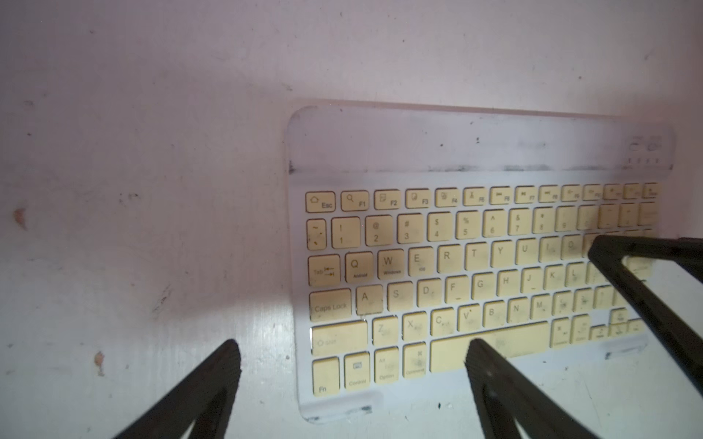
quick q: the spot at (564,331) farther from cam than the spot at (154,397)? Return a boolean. True
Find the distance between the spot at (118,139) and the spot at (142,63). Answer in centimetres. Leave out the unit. 3.0
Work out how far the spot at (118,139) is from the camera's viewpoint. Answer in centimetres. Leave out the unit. 9.9
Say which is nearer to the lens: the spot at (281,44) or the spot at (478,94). spot at (281,44)
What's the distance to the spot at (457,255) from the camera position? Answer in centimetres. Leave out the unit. 13.9
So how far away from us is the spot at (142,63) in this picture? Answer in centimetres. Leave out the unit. 9.7
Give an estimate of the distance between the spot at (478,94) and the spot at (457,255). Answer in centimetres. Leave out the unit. 8.2
